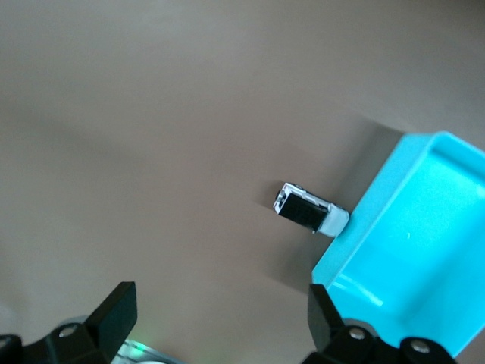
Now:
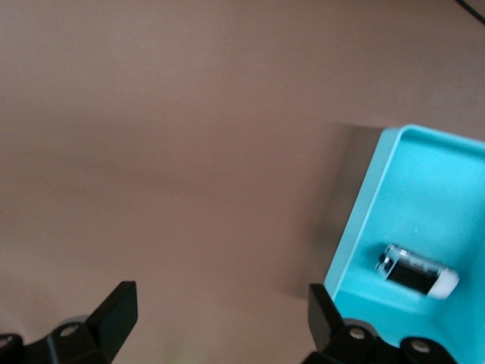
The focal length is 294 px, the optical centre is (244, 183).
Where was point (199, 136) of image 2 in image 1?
[242, 89]
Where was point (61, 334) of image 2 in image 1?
on the gripper
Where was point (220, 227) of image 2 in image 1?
[218, 189]
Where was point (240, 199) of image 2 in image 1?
[253, 169]
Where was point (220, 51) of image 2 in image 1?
[305, 12]
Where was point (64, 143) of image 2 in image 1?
[88, 28]
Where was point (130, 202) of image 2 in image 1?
[135, 124]
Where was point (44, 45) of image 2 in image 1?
out of view
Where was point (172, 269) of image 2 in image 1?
[148, 212]
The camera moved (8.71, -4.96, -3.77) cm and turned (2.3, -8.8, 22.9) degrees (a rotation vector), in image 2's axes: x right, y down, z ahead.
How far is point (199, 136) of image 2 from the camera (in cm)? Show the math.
Same point in image 1: (242, 89)
Lens distortion: small
Without the rotation = (242, 89) rotated by (-2.3, 8.8, -22.9) degrees = (252, 101)
Disparity in x = 252 - 199 = 53 px
Pixels from centre = 252 - 244 = 8 px
Depth = (focal length * move right - pixels from centre * move ahead) / disparity = (294 * 8.71 - 8 * (-3.77)) / 53 = (2560.74 - (-30.16)) / 53 = 2590.9 / 53 = 48.9 cm
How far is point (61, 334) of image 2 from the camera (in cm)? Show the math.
Same point in image 1: it moves with the camera, so can't triangulate
Depth by eye: about 10.3 cm
